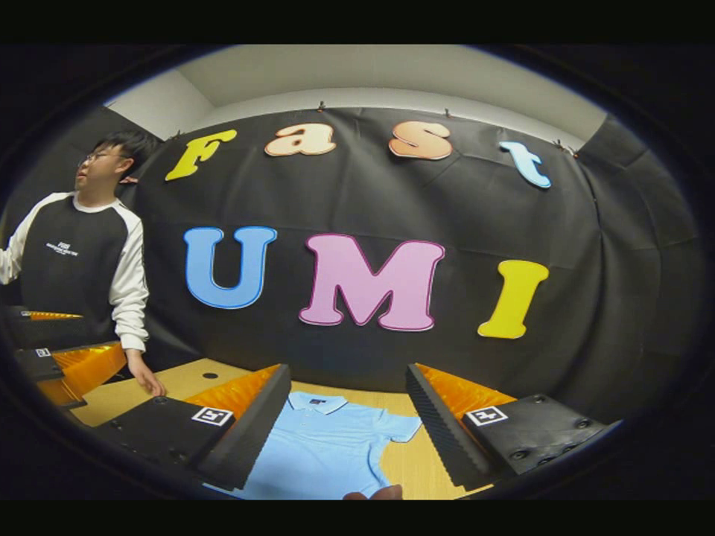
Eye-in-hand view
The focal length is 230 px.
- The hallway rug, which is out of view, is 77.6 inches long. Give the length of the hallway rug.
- 77.6 inches
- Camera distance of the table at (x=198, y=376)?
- 55.9 cm, roughly.
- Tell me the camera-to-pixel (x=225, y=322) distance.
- Looks like 63.1 cm.
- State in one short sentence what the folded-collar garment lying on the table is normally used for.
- It is worn as clothing on the upper body.
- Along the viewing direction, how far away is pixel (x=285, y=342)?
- Approximately 62.6 cm.
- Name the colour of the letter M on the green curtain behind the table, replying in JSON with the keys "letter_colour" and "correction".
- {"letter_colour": "pink", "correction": "The curtain is black, not green."}
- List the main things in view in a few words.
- Person, shirt, table, gripper jaws, backdrop, colourful letters
